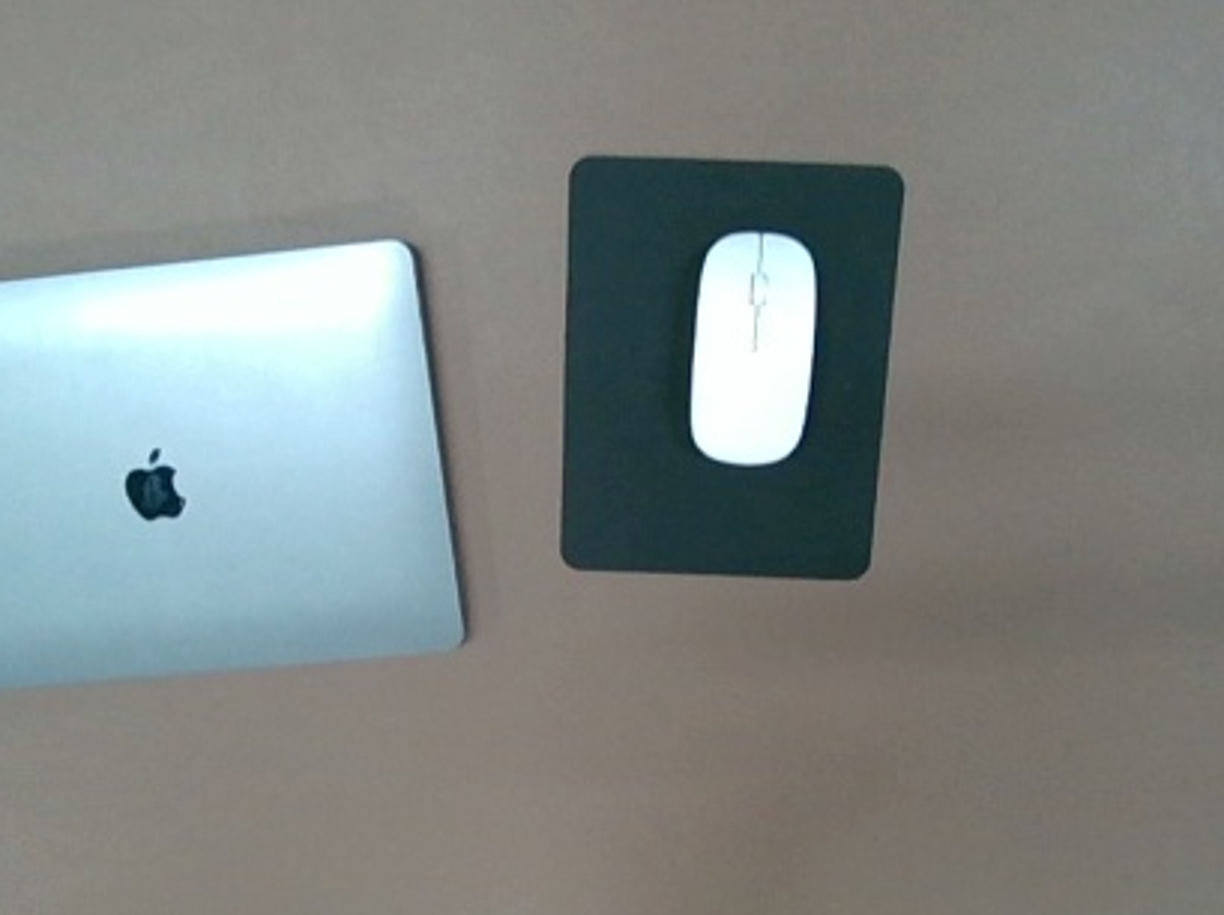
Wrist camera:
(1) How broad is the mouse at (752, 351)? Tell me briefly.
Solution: Around 2.3in across.
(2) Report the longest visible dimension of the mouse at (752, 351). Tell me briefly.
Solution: Probably 4.5in.
